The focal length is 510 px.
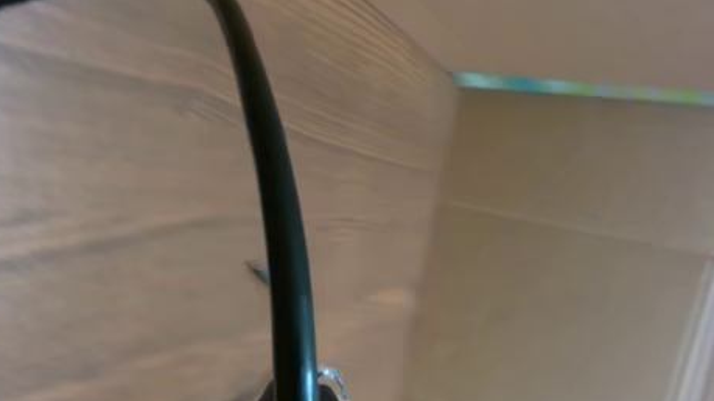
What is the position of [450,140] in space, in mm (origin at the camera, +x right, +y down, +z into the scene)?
(171, -110, 975)

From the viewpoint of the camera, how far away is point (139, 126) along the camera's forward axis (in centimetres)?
34.6

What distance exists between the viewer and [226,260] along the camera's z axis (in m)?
0.457

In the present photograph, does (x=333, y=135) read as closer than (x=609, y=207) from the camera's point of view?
Yes

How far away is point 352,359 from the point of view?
762 millimetres

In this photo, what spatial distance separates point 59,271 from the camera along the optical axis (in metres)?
0.308

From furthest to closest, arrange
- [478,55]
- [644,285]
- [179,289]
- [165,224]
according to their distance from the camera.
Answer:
[644,285] > [478,55] > [179,289] > [165,224]

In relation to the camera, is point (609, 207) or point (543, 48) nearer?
point (543, 48)

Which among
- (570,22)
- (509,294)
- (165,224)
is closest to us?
(165,224)

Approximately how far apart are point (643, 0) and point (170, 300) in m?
0.507

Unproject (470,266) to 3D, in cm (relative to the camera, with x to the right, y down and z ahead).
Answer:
(20.6, 12.3, 95.0)

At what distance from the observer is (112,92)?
0.324 m

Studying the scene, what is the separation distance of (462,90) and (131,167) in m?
0.743

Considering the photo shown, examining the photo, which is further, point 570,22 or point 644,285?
point 644,285

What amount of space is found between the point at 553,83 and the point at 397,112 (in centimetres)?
30.1

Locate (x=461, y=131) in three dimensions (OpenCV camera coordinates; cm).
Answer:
(19.0, -12.7, 97.1)

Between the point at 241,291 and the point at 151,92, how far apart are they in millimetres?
218

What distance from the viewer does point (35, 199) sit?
0.941 feet

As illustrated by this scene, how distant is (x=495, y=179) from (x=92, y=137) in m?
0.752

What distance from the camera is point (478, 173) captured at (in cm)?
95.3

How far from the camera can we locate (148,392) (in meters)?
0.395

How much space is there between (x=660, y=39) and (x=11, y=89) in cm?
62.5

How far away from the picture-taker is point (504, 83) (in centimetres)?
91.0
